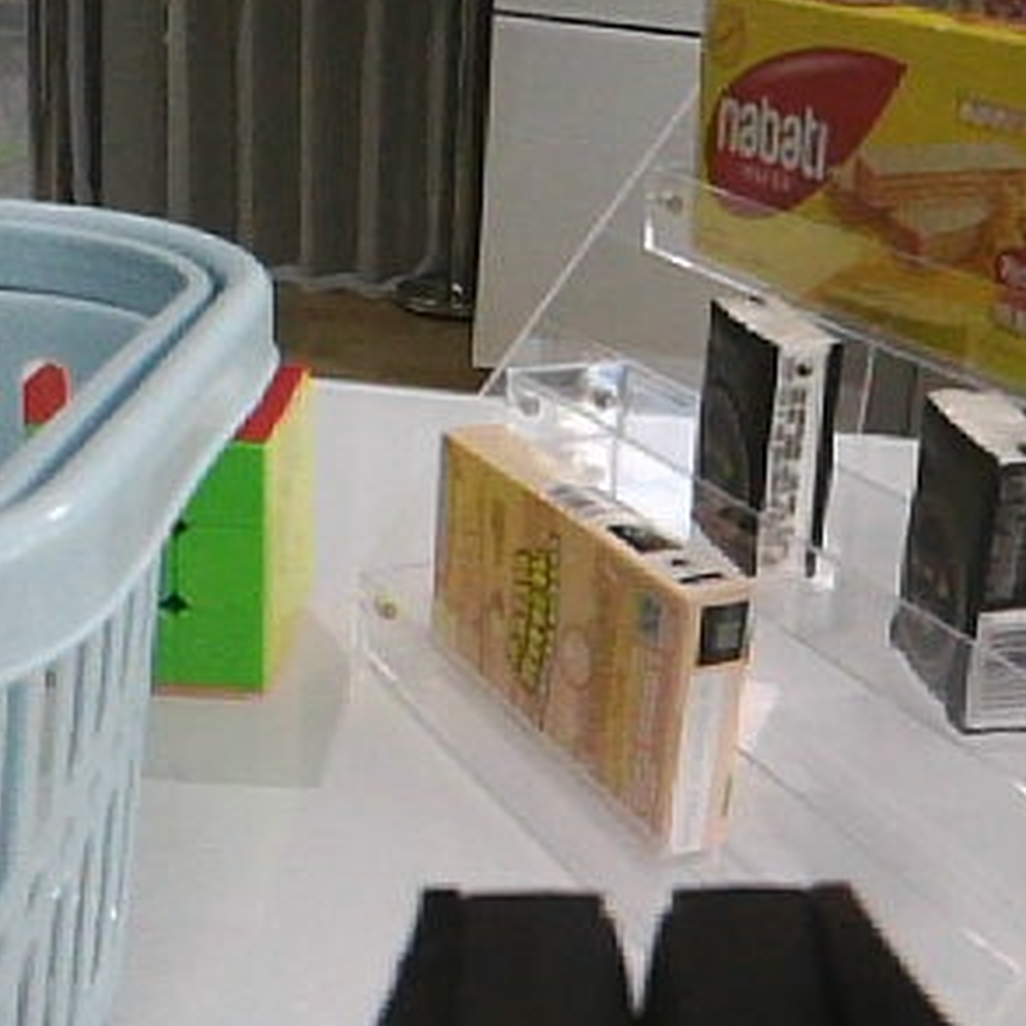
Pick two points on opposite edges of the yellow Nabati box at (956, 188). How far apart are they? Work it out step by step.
True size ≈ 9.2 cm
Edge pixels: (931, 347), (983, 22)
Size in the image = √((983 − 931)² + (347 − 22)²) = 329 px
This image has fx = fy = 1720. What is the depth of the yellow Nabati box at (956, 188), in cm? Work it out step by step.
Depth = focal length × true size / size in the image = 1720 × 9.2 / 329 = 48.1 cm
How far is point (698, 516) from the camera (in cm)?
54.6
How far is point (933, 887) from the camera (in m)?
0.508
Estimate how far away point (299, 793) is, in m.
0.527
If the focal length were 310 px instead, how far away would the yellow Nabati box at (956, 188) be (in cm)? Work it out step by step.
Depth = focal length × true size / size in the image = 310 × 9.2 / 329 = 8.7 cm
